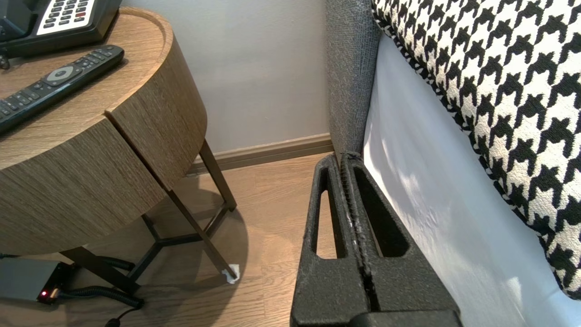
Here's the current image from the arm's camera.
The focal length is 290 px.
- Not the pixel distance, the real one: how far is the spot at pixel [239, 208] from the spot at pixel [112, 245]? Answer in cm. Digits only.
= 43.6
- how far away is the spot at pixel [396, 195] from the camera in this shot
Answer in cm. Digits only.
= 36.1
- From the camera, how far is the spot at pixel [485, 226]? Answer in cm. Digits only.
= 19.8
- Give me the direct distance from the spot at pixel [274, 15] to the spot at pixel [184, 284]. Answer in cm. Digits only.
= 75.5
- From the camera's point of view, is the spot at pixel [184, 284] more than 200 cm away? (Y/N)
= N
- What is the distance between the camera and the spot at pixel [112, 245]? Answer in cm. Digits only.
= 95.4
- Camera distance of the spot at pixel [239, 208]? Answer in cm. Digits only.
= 98.9
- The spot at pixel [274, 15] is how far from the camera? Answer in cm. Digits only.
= 63.9
